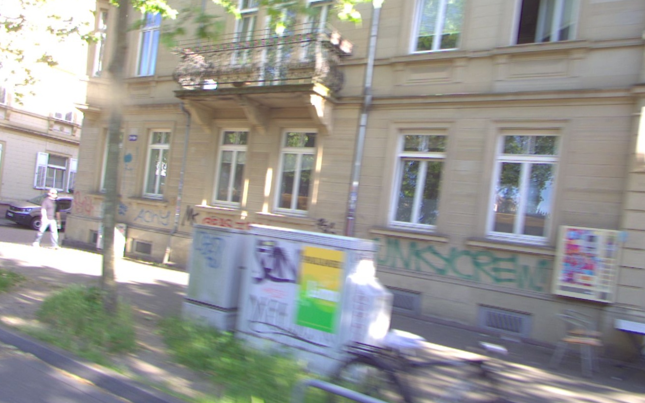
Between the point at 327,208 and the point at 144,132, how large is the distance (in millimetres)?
6813

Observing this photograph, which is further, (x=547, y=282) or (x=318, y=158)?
(x=318, y=158)

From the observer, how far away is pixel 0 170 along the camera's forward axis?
24.8m

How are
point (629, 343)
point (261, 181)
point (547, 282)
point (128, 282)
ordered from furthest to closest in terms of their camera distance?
point (261, 181) → point (128, 282) → point (547, 282) → point (629, 343)

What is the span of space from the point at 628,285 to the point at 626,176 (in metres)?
1.67

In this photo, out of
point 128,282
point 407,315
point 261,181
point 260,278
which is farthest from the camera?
point 261,181

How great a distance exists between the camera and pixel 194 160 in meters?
12.9

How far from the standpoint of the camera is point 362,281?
195 inches

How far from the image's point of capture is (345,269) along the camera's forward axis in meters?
4.93

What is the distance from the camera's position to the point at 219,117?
1252 cm

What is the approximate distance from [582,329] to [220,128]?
30.3ft

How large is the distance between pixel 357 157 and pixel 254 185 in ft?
9.23

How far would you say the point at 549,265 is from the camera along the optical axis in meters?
8.18

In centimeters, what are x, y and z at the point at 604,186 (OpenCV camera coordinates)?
(461, -23, 790)

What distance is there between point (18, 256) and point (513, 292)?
1142cm

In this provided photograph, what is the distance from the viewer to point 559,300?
8.00 m

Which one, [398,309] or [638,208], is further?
[398,309]

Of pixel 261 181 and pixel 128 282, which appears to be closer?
pixel 128 282

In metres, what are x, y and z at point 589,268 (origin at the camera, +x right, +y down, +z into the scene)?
(4.27, 1.04, 7.62)

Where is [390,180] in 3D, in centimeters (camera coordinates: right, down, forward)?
(140, -41, 996)

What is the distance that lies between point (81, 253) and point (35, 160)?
15.3 metres

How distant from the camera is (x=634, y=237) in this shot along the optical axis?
7.43m

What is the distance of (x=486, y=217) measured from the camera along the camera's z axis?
8.87 metres
